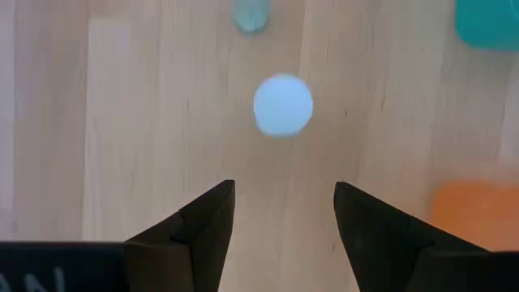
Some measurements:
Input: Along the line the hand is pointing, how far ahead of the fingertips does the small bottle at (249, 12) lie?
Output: 9.3 centimeters
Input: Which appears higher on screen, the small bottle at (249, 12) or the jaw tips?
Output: the small bottle at (249, 12)
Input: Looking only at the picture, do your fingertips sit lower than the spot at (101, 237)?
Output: no
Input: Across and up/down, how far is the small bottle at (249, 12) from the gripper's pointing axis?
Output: 1.9 centimeters to the left / 8.1 centimeters up
